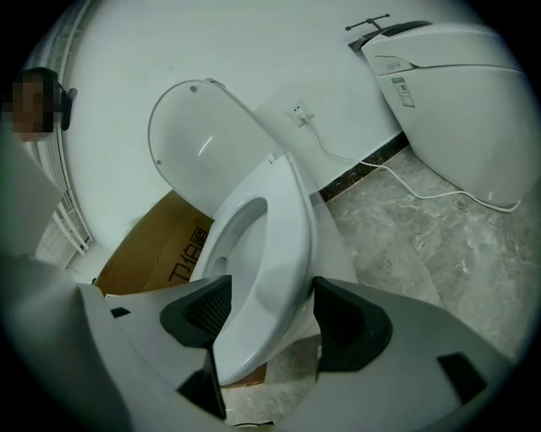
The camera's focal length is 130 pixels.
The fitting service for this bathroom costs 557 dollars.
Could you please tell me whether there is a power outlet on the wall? Yes, there is.
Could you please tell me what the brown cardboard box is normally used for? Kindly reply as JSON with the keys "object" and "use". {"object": "cardboard box", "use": "packing, storing or shipping goods"}
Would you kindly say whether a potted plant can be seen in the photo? No, there isn't one.
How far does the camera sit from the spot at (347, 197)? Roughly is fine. ~620 mm
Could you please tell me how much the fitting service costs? The fitting service costs 557 dollars.
